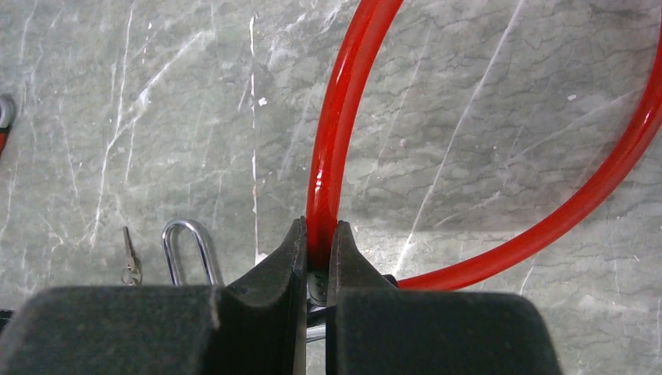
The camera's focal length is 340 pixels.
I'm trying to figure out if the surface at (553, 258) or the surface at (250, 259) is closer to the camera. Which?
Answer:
the surface at (553, 258)
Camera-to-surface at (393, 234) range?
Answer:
approx. 0.236 m
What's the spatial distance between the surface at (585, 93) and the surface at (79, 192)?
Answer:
approx. 0.432 m
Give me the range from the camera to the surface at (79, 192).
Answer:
approx. 0.339 m
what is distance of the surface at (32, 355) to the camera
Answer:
approx. 0.029 m
